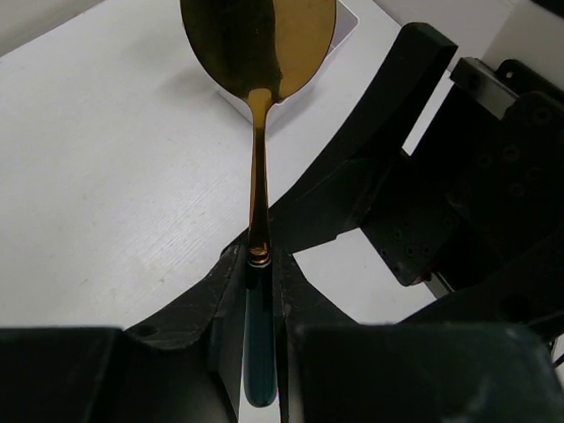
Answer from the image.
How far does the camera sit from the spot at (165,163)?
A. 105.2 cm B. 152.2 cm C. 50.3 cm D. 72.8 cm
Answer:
C. 50.3 cm
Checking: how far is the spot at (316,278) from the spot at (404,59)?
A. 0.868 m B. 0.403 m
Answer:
B. 0.403 m
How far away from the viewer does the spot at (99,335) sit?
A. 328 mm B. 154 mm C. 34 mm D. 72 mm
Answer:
C. 34 mm
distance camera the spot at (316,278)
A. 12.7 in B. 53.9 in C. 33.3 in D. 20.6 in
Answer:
D. 20.6 in
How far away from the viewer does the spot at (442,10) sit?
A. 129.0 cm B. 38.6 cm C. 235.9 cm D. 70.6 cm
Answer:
D. 70.6 cm
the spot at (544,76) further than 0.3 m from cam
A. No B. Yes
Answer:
A. No
